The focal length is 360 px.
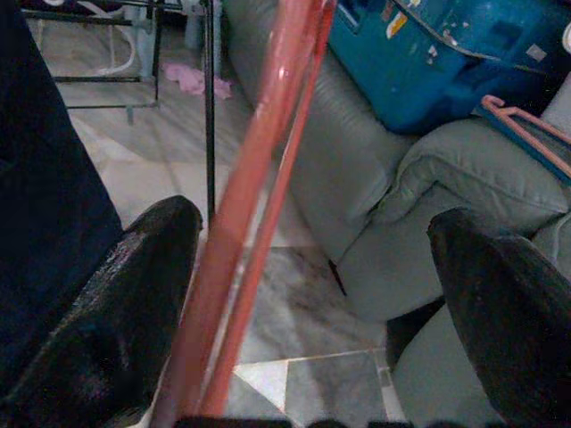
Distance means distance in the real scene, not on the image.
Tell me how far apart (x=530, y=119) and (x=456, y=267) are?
0.581 metres

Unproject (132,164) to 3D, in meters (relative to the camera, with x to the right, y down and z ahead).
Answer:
(-0.446, -0.131, 1.026)

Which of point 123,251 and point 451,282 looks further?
point 451,282

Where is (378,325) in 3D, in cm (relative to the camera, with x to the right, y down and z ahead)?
(22.8, 29.2, 91.3)

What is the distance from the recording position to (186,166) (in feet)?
3.524

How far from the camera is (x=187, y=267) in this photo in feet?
0.296

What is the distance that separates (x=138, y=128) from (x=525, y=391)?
1207 mm

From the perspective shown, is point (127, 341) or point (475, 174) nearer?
point (127, 341)

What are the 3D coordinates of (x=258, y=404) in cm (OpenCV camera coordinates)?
(-6.2, 39.4, 73.1)

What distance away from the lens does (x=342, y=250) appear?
0.870 meters

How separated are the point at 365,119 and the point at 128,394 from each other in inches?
28.30

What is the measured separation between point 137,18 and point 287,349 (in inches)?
40.23

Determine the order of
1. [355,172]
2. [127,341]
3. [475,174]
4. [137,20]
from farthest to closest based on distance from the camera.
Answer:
[137,20] > [355,172] > [475,174] > [127,341]

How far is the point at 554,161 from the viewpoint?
1.599ft

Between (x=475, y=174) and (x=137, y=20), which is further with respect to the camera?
(x=137, y=20)

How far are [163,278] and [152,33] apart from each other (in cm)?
124.7

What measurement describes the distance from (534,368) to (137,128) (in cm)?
120.8

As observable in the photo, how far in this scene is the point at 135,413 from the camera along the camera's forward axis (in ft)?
0.221

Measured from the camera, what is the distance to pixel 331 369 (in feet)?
2.669

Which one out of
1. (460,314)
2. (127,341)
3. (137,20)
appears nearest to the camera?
(127,341)

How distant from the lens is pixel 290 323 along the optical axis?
857 mm

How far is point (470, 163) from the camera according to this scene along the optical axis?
0.541 meters

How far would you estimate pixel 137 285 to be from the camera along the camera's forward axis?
6.4cm
